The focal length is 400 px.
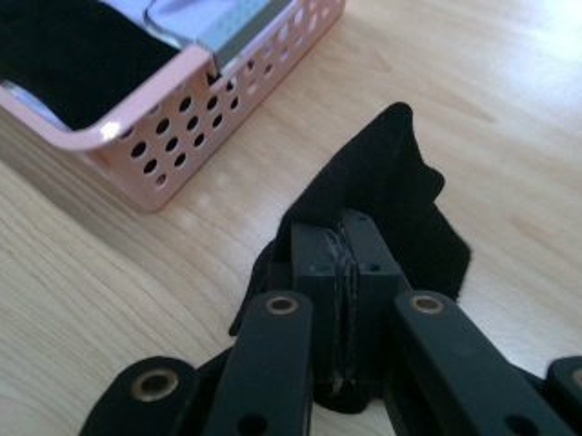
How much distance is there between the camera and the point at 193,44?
15.7 centimetres

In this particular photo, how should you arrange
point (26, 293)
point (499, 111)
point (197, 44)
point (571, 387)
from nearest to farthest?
point (571, 387)
point (197, 44)
point (26, 293)
point (499, 111)

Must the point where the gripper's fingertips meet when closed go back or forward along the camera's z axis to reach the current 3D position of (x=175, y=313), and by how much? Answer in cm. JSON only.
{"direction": "forward", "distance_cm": 8.9}

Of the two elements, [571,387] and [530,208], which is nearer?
[571,387]

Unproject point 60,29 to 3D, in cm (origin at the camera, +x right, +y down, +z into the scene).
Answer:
(-13.9, -11.4, 23.9)

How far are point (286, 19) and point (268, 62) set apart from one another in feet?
0.081

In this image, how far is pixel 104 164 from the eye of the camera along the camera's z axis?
0.545 ft

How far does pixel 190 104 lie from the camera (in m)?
0.185

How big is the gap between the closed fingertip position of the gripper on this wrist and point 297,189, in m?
0.113

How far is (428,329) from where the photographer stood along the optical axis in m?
0.064

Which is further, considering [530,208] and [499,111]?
[499,111]

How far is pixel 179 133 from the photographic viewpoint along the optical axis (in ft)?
0.627

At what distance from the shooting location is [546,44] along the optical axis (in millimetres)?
252

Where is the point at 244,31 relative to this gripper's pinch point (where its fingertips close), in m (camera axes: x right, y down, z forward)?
(-0.029, -0.085, 0.053)

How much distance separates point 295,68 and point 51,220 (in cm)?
17.3

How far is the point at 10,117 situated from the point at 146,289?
0.155 metres

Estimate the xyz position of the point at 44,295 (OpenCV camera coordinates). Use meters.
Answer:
(-0.130, 0.041, 0.209)

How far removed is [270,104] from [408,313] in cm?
20.0

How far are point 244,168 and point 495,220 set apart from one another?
0.463 feet

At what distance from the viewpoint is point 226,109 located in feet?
0.707

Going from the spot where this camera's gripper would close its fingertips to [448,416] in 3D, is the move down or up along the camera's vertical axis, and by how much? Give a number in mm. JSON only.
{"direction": "down", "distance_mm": 19}

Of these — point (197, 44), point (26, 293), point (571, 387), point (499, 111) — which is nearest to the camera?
point (571, 387)

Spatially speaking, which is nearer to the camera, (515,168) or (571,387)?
(571,387)

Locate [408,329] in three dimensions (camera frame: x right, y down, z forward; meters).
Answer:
(0.019, 0.018, 0.065)

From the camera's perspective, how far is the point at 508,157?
22.3 centimetres

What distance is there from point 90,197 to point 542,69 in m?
0.286

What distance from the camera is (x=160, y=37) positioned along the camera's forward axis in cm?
25.3
